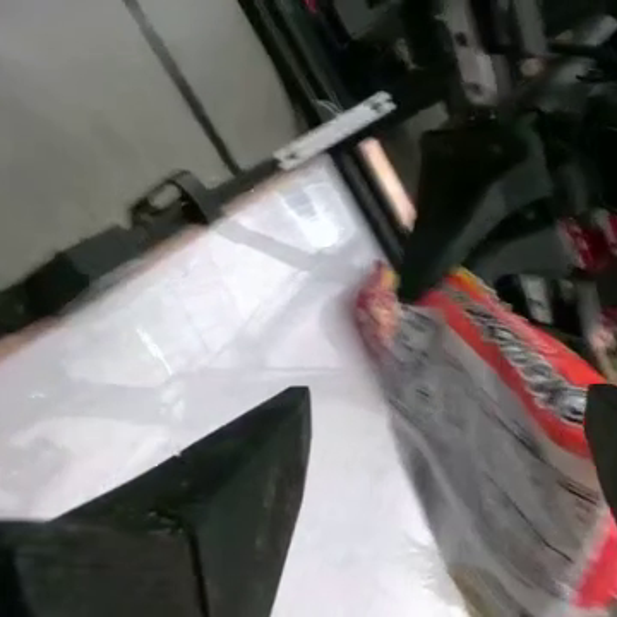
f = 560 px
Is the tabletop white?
Yes, it's white.
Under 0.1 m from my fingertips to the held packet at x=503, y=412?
Yes.
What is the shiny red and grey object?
It looks like a plastic packet or bag with printing on it.
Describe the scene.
A tilted, blurry view shows a glossy white surface with a red and grey plastic packet at the right. Dark gripper fingers reach in from the edges. Behind the surface are a plain grey panel and a dark, cluttered area with metal parts.
